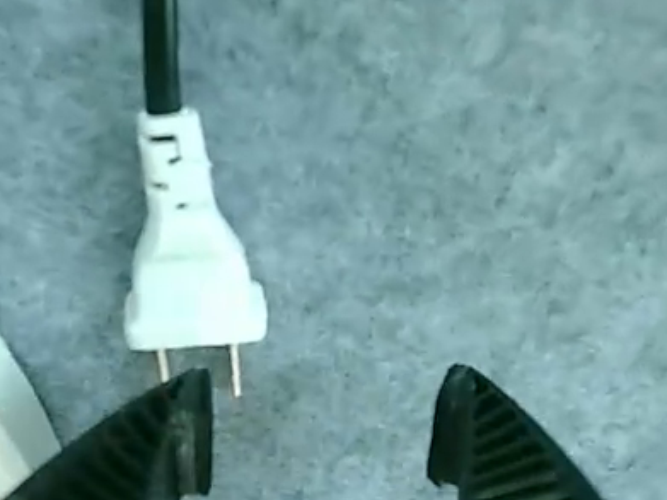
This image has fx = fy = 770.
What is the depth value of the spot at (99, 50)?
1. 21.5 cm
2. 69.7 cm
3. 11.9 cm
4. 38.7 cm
3
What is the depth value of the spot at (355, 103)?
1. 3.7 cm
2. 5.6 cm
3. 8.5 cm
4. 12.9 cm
4
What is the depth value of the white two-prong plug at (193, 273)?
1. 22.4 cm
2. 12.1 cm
2
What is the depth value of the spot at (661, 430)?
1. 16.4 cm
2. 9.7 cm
1
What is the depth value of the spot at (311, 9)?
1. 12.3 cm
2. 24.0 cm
1
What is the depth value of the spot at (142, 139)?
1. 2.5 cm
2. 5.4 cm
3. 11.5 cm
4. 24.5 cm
3
